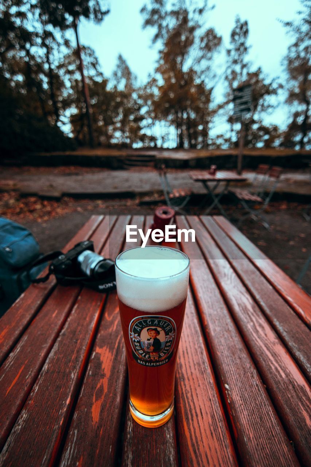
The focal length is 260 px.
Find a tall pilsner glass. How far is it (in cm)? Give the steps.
Pixel: (151, 326)
Edges: (151, 247), (151, 427)
Apparent size = 427 - 247 = 180 px
Physical size ≈ 20.0 cm
Distance = focal length × physical size / apparent size = 260 × 20.0 / 180 = 28.9 cm
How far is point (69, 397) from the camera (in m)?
0.321
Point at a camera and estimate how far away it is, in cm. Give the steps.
Pixel: (80, 268)
Edges: (35, 261), (114, 273)
Apparent size = √((114 - 35)² + (273 - 261)²) = 80 px
Physical size ≈ 15.2 cm
Distance = focal length × physical size / apparent size = 260 × 15.2 / 80 = 49.4 cm
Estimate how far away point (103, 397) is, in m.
0.323
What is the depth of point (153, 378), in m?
0.298
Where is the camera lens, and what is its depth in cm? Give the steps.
Pixel: (94, 264)
Edges: (77, 257), (107, 270)
Apparent size = √((107 - 77)² + (270 - 257)²) = 33 px
Physical size ≈ 6.2 cm
Distance = focal length × physical size / apparent size = 260 × 6.2 / 33 = 48.8 cm
